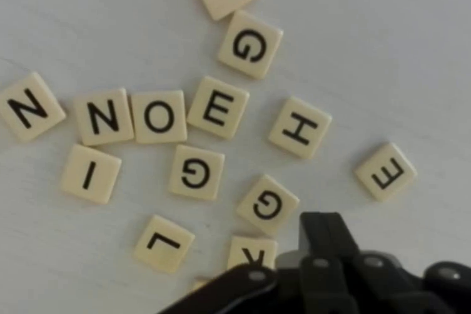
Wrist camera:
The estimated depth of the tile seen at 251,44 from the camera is 0.162 meters.
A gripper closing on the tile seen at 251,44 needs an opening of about 0.018 meters.
